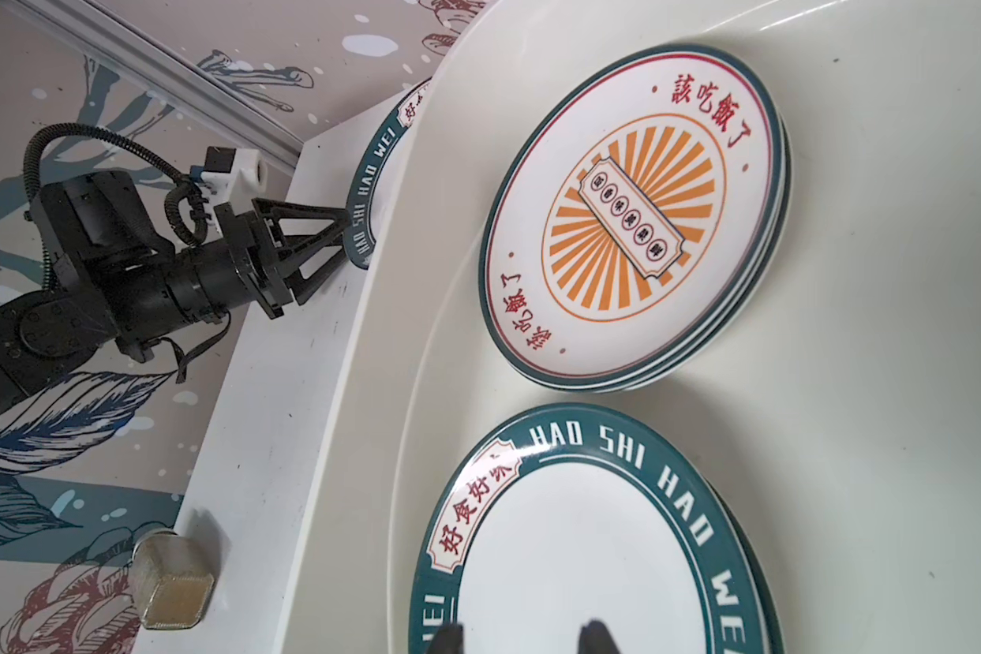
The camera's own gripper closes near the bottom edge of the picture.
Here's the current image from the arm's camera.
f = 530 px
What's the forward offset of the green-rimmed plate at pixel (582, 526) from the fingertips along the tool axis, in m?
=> 0.128m.
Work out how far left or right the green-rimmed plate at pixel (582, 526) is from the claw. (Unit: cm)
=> Right 2.9cm.
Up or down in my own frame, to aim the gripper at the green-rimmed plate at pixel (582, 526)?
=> Down.
